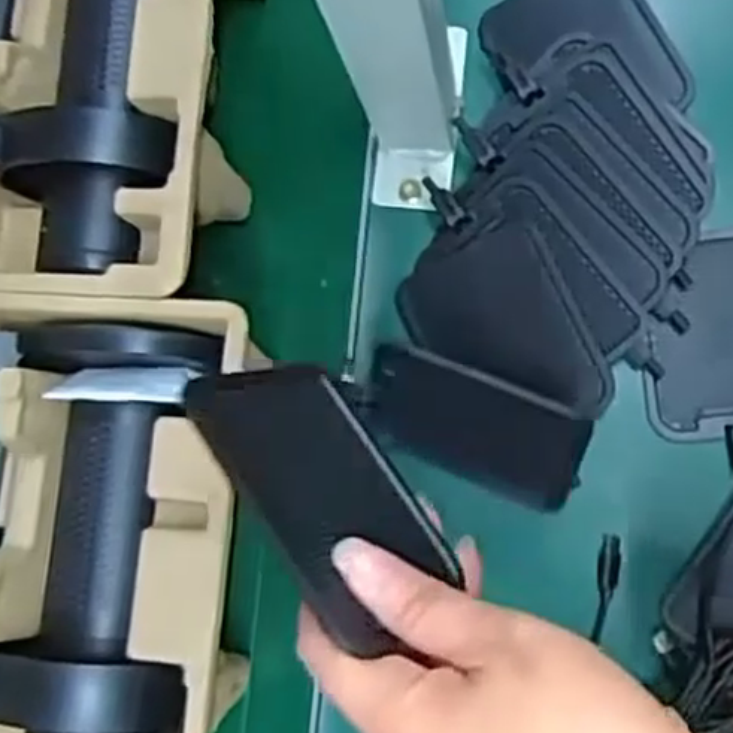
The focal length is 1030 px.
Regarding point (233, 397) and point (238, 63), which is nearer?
point (233, 397)

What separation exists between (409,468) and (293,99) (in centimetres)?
21.4

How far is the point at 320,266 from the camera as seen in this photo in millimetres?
549

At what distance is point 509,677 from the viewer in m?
0.281

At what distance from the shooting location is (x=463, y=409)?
449 millimetres

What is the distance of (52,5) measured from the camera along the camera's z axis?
1.588 ft

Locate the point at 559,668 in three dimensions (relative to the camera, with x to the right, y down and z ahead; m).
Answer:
(0.052, 0.080, 0.281)

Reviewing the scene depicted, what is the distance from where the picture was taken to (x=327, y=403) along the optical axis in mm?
373

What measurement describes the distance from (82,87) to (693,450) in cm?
33.5

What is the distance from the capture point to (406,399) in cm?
46.0

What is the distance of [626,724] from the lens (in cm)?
27.2

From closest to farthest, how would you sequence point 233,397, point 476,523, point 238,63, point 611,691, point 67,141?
point 611,691
point 233,397
point 67,141
point 476,523
point 238,63

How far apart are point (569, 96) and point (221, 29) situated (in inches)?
7.62

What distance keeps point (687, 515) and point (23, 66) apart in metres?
0.372

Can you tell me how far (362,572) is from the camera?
31.1 cm

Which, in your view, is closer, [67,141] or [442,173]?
[67,141]

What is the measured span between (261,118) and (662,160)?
0.707ft

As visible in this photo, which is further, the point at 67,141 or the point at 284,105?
the point at 284,105

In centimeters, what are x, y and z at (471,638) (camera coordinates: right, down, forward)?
(2.9, 7.4, 29.0)

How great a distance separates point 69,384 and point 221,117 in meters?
0.177

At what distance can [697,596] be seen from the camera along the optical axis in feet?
1.510

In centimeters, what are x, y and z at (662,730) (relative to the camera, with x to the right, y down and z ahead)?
(7.7, 9.3, 27.2)

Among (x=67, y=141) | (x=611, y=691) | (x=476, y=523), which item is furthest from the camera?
(x=476, y=523)
